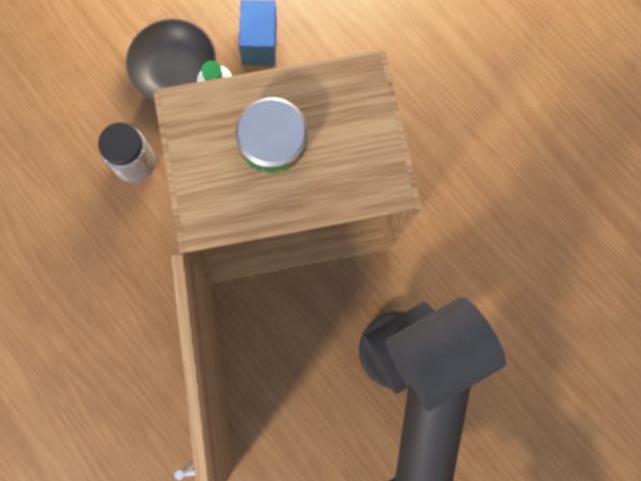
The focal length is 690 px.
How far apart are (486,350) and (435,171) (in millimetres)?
466

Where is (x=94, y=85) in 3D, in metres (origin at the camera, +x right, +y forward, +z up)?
(-0.377, 1.137, 0.259)

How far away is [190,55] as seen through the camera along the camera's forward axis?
3.769ft

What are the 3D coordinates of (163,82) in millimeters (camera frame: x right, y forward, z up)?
(-261, 1138, 264)

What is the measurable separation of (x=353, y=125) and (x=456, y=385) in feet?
1.087

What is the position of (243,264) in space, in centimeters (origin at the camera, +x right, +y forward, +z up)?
(-12.2, 108.2, -3.8)

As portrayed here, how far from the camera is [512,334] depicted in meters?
1.083

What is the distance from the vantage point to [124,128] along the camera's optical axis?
1017mm

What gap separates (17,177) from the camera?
43.40 inches

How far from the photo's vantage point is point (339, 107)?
0.847 m

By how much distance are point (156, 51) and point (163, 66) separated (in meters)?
0.029

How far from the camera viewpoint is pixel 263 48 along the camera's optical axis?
1.090 meters

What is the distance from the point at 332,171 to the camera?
831 millimetres

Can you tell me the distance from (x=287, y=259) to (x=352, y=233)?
0.363 ft

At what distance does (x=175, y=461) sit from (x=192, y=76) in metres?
0.616

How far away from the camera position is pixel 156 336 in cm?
106.2

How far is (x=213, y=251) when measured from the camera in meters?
1.084
